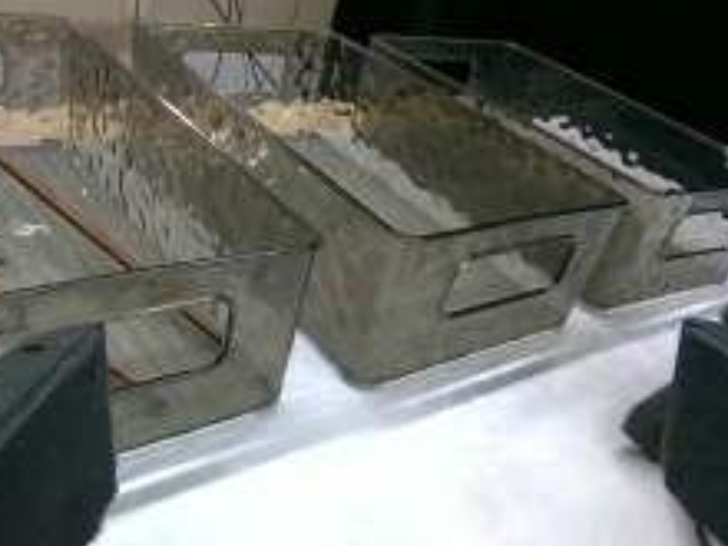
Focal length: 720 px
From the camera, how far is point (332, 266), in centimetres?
Maybe 30.3 centimetres.
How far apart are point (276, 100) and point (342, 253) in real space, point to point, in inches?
The distance is about 10.2 inches.
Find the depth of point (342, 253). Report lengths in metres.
Somewhere near 0.296 metres.
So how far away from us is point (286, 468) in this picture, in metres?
Maybe 0.259 metres.
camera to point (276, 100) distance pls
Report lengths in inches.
Estimated at 20.5 inches.
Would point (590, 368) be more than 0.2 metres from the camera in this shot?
yes
